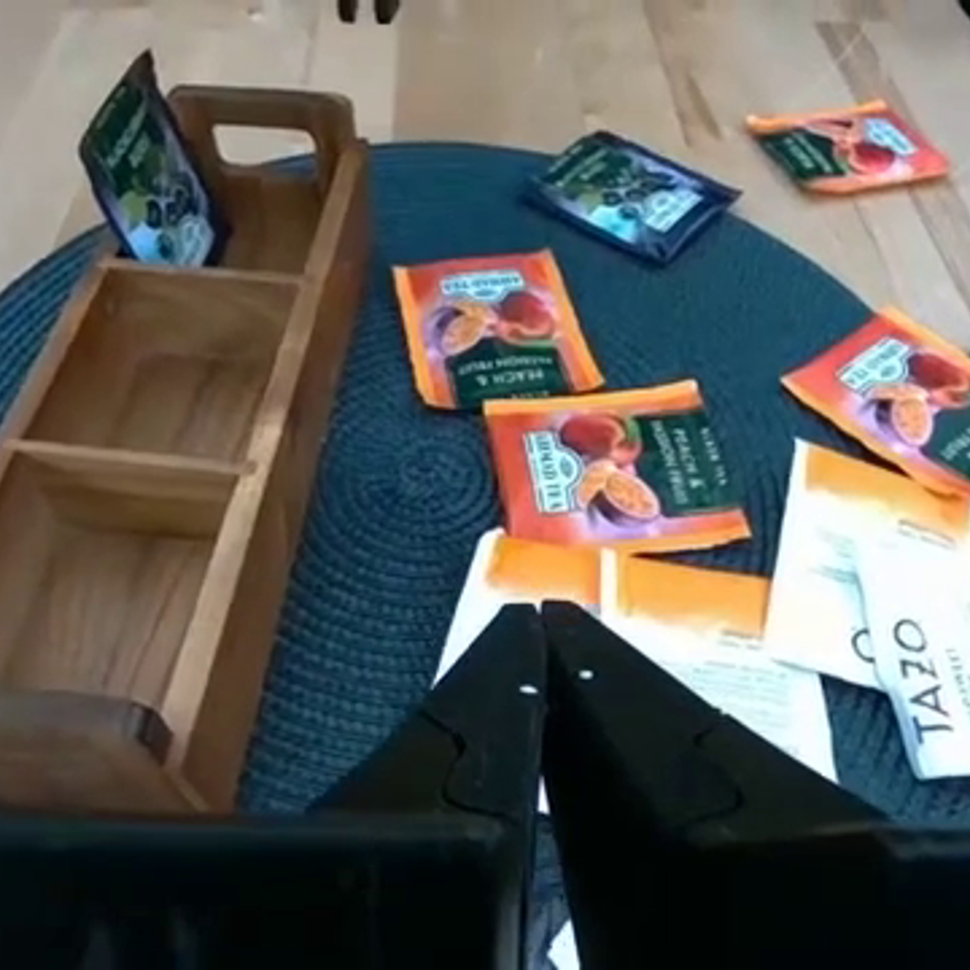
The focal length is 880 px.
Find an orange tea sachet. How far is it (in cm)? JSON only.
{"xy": [491, 319], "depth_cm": 33.1}
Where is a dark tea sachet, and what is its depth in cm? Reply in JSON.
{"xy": [154, 198], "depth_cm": 28.6}
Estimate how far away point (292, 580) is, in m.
0.268
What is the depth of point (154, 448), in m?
0.287
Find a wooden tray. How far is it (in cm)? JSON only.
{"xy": [130, 615], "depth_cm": 25.0}
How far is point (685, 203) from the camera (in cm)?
37.6
